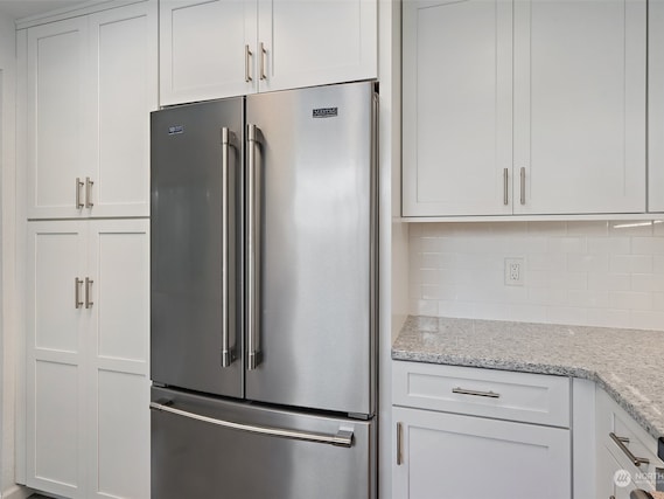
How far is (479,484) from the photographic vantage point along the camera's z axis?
4.38 feet

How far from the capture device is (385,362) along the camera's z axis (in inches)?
56.6

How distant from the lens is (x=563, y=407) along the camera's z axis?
4.11 feet

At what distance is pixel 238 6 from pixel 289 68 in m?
0.37

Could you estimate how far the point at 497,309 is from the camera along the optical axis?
189 cm

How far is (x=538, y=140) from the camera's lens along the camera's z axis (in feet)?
5.20

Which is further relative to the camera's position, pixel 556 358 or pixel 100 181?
pixel 100 181

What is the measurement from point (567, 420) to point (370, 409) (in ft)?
2.01

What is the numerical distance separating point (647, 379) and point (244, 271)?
4.21ft

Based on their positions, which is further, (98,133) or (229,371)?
(98,133)

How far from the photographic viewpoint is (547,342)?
4.95 feet

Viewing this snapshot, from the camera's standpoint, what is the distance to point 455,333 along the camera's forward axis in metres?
1.65

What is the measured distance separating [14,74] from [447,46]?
2136 millimetres

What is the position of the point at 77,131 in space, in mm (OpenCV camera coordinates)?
(-1236, -572, 1918)

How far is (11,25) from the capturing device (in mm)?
2013

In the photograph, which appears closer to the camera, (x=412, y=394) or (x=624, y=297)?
(x=412, y=394)

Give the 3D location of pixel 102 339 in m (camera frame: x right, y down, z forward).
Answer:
(-1.09, 0.43, 1.88)

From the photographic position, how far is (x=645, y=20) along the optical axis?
4.85 ft

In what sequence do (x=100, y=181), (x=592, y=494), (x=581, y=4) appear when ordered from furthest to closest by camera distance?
(x=100, y=181), (x=581, y=4), (x=592, y=494)

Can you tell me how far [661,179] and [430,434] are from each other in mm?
1248

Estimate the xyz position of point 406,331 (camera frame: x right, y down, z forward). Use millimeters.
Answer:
(312, 342, 1676)

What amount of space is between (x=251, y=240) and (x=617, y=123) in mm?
1436

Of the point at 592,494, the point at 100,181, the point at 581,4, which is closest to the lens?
the point at 592,494
